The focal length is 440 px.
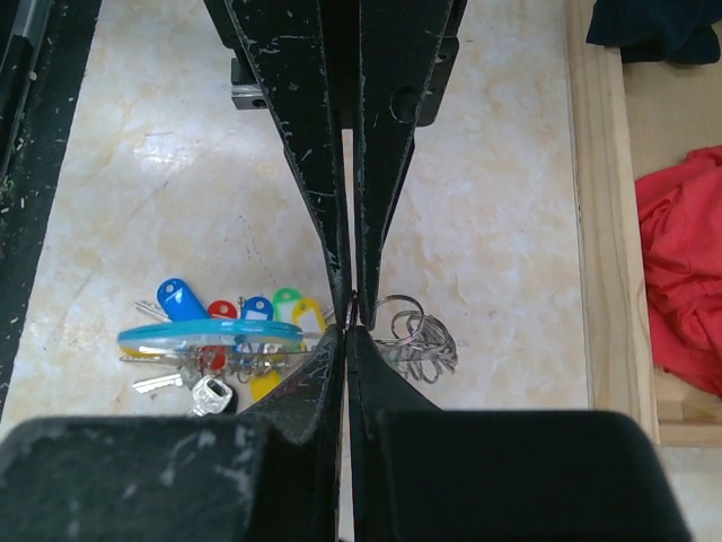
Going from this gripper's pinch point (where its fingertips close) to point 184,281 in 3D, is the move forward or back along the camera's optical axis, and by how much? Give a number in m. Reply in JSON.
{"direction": "forward", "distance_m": 0.165}

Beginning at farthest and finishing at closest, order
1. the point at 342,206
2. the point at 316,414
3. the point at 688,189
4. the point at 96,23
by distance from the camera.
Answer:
the point at 688,189
the point at 96,23
the point at 342,206
the point at 316,414

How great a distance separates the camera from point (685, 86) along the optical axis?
18.88 inches

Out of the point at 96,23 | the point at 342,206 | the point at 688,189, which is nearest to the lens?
the point at 342,206

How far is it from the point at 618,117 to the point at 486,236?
6.08 inches

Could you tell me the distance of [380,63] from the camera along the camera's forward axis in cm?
10.5

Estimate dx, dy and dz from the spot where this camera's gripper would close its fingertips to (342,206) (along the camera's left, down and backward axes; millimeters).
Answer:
(2, -41, 16)

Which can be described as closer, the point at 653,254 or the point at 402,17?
the point at 402,17

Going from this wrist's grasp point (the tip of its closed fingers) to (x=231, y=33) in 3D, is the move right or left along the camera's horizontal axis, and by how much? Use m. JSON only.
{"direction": "left", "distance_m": 0.032}

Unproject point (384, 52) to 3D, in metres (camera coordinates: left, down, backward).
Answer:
(-0.005, -0.052, -0.104)

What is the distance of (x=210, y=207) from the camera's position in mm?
330

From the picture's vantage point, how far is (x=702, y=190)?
36.2 centimetres

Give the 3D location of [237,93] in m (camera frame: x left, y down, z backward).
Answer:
(0.046, -0.068, -0.165)

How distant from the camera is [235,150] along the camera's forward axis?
0.344m

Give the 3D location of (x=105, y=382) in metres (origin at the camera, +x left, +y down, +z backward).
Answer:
(0.168, 0.071, -0.288)

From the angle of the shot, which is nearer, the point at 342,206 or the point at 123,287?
the point at 342,206

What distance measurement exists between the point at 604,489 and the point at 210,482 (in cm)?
2.8

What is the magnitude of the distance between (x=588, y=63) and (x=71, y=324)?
1.599 feet

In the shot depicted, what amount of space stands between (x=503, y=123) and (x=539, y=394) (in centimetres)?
24.7

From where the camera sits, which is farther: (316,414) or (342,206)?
(342,206)

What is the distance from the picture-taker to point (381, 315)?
0.344m

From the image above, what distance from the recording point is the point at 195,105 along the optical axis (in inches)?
13.55

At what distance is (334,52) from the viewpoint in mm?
109

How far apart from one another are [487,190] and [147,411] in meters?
0.321

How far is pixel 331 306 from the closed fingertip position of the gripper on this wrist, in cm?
18.9

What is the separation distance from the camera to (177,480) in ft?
0.101

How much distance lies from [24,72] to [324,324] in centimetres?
28.8
